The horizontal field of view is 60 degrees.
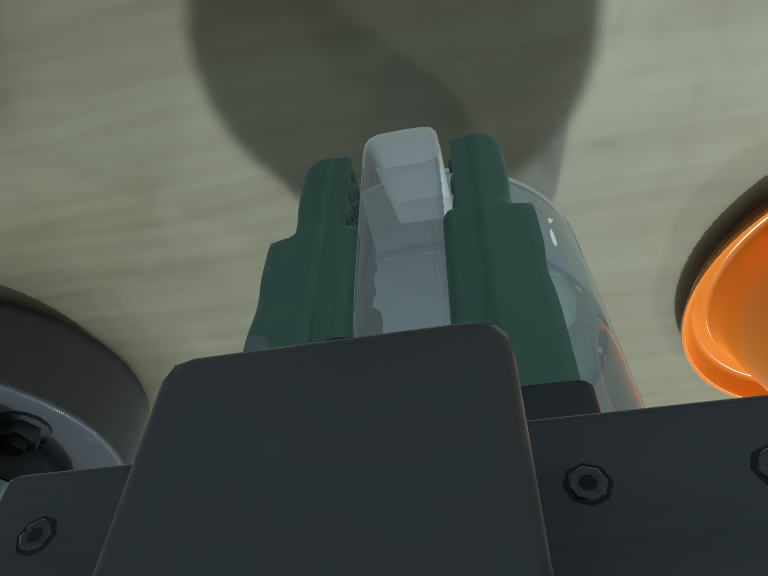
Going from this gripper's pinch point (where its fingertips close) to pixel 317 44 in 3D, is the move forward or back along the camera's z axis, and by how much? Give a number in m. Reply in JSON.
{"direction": "forward", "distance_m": 0.073}

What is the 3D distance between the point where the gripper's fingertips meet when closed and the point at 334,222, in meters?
0.032

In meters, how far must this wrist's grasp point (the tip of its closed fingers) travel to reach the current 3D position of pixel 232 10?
0.112

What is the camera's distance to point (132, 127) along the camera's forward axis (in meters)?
0.254

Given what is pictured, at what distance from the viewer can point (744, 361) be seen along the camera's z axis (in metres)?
0.308

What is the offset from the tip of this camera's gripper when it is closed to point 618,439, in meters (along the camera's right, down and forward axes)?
(0.018, 0.037, -0.087)

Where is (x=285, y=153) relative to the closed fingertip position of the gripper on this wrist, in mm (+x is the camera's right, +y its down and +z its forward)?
(-45, -32, 105)

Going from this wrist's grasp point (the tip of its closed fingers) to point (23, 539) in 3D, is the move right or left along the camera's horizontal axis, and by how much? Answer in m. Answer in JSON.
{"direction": "left", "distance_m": 0.047}

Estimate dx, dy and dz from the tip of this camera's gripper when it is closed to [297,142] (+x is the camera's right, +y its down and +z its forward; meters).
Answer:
(-0.039, -0.035, 0.101)

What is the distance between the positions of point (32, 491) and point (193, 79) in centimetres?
18.9

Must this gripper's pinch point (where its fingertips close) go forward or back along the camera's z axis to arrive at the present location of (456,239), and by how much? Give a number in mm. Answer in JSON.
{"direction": "back", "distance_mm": 38}

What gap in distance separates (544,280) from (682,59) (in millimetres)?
170

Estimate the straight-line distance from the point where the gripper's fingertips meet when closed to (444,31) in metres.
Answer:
0.097

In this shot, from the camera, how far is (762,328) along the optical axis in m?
0.283

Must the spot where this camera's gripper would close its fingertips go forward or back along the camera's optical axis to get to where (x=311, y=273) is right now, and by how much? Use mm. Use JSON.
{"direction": "back", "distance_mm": 39}

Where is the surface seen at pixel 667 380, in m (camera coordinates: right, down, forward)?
(0.154, 0.050, 0.362)

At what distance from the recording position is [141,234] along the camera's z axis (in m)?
0.291

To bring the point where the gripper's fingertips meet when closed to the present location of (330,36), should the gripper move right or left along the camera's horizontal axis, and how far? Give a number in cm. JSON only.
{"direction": "left", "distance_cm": 2.4}

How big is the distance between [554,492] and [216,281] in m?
0.263

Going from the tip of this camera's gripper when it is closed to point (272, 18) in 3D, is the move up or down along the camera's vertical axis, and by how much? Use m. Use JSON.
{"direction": "up", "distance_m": 0.069}
